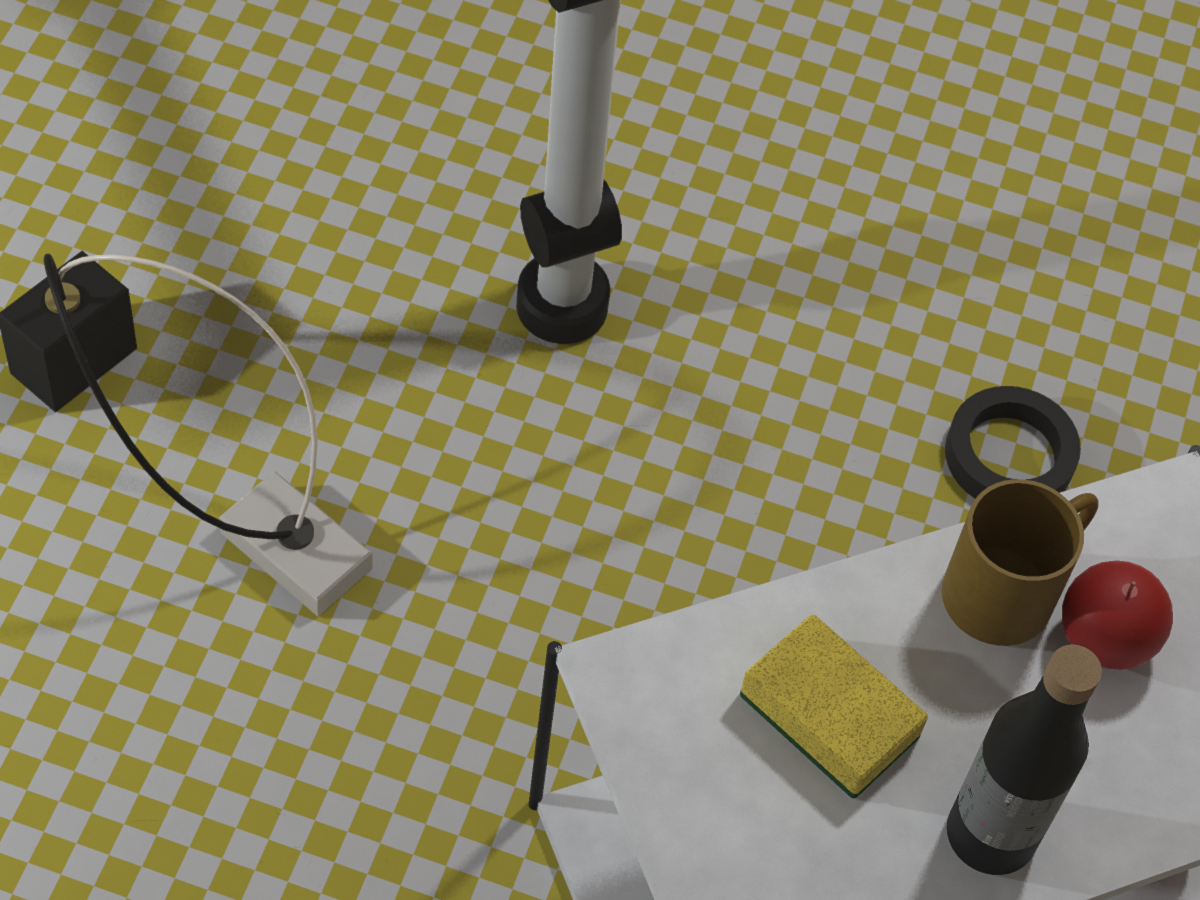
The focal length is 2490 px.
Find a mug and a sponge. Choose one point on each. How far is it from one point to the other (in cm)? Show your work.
Mug: at (1018, 545), depth ≈ 171.7 cm
Sponge: at (833, 705), depth ≈ 162.0 cm
Gap in the image plane ≈ 17.0 cm
Depth gap = 171.7 - 162.0 = 9.7 cm
Straight-line distance = sqrt(gap in the image plane^2 + depth gap^2) = sqrt(17.0^2 + 9.7^2) = 19.6 cm
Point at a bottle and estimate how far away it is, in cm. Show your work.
Pixel: (1025, 767)
Edge pixels: (985, 736), (1074, 780)
Size in the image = sqrt((1074 - 985)^2 + (780 - 736)^2) = 99 px
Real size ≈ 5.8 cm
Distance = focal length * real size / size in the image = 2490 * 5.8 / 99 = 145.9 cm
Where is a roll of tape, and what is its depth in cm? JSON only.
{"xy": [1017, 409], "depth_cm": 208.5}
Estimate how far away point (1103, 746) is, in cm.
165.4
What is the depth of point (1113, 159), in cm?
225.9
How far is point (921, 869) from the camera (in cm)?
159.7
